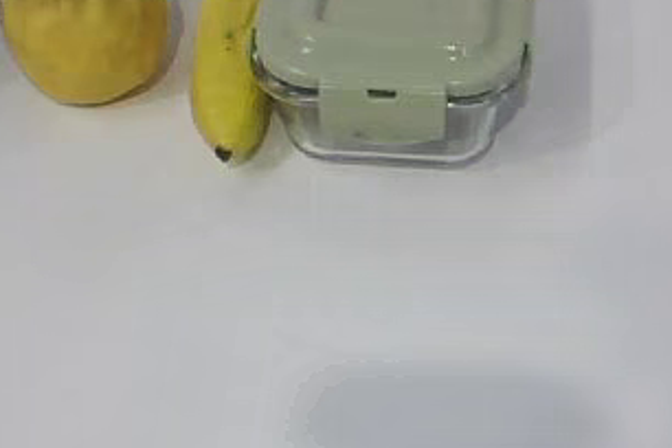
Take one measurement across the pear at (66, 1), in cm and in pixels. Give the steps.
Actual size ≈ 6.7 cm
Opposite edges: (1, 1), (165, 1)
Size in pixels = 165 - 1 = 164 px
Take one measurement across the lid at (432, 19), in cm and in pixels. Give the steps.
Actual size ≈ 10.7 cm
Opposite edges: (258, 19), (530, 19)
Size in pixels = 530 - 258 = 272 px
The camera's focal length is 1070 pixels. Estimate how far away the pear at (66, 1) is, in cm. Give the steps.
Depth = focal length · actual size / size in pixels = 1070 · 6.7 / 164 = 43.7 cm
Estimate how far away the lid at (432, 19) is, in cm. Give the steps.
Depth = focal length · actual size / size in pixels = 1070 · 10.7 / 272 = 42.1 cm
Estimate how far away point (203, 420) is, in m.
0.379
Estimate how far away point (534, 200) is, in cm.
44.6
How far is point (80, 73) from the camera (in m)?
0.457
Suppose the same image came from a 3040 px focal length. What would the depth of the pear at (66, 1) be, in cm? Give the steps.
Depth = focal length · actual size / size in pixels = 3040 · 6.7 / 164 = 124.2 cm
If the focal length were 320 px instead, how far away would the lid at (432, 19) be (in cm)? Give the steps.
Depth = focal length · actual size / size in pixels = 320 · 10.7 / 272 = 12.6 cm
